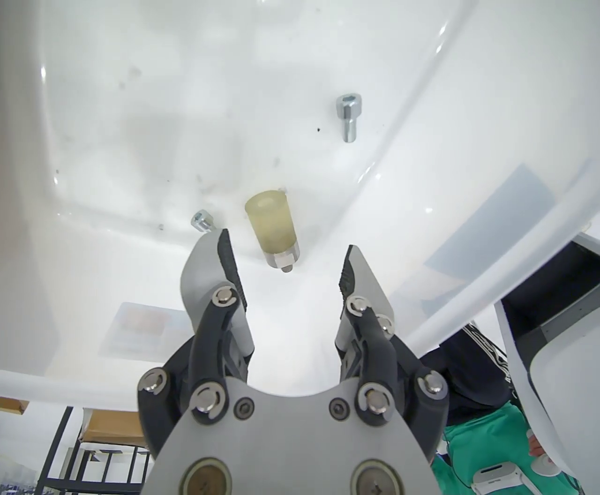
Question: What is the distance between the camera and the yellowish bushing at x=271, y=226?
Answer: The depth is 13.7cm.

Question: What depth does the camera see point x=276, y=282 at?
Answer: I'd say 19.2cm.

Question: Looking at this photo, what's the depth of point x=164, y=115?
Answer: Roughly 10.8cm.

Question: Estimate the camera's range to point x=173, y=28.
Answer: I'd say 8.8cm.

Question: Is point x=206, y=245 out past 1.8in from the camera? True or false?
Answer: True

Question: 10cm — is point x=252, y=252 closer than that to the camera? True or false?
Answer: False

